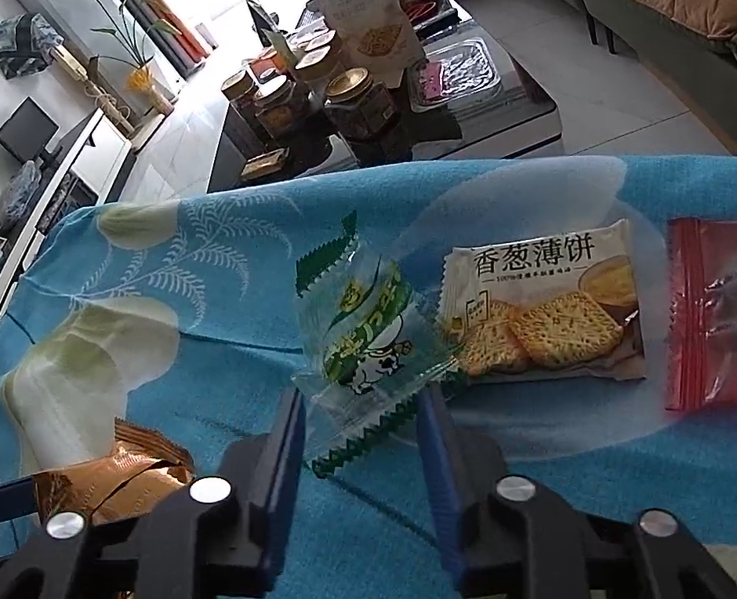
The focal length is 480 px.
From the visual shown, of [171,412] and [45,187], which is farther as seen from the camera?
[45,187]

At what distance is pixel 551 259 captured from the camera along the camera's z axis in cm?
13.8

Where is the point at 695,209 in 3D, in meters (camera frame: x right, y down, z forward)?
(0.105, -0.028, 0.126)

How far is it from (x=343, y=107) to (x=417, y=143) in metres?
0.143

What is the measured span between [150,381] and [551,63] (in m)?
1.620

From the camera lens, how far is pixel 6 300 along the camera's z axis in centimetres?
160.2

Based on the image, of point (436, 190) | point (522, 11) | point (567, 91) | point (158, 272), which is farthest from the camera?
point (522, 11)

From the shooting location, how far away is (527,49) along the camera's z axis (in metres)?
1.498

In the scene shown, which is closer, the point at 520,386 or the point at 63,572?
the point at 63,572

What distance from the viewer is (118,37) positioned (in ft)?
8.743

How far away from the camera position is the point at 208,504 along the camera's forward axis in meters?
0.072

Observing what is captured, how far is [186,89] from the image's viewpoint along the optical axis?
3.147 m

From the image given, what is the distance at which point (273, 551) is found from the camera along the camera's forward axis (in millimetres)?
72

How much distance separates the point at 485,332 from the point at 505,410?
23 mm

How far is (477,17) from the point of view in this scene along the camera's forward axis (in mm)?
1784

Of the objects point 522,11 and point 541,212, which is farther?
point 522,11

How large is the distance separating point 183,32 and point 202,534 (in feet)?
12.972

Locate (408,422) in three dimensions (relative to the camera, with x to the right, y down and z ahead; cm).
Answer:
(1.2, 3.7, 14.1)

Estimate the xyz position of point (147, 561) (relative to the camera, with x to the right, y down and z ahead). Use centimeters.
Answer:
(-3.2, 3.9, 5.8)

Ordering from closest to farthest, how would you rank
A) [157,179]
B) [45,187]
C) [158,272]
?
[158,272] < [45,187] < [157,179]

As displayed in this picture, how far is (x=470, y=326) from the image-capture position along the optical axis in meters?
0.143

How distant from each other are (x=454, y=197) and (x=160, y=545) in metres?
0.149
